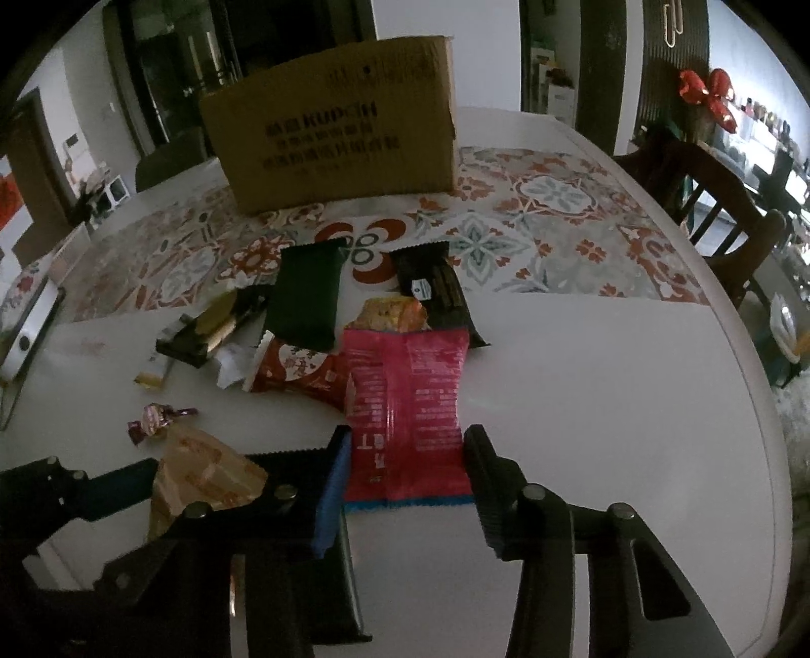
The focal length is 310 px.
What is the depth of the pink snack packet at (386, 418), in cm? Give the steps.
Physical span ~ 4.3 cm
Endpoints: (346, 419), (457, 417)
Apparent span = sqrt((457 - 346)**2 + (419 - 417)**2) = 111 px
Depth = focal length * physical span / apparent span = 310 * 4.3 / 111 = 12.0 cm
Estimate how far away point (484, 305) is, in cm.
17.6
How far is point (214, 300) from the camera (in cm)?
19.7
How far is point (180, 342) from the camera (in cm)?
14.5
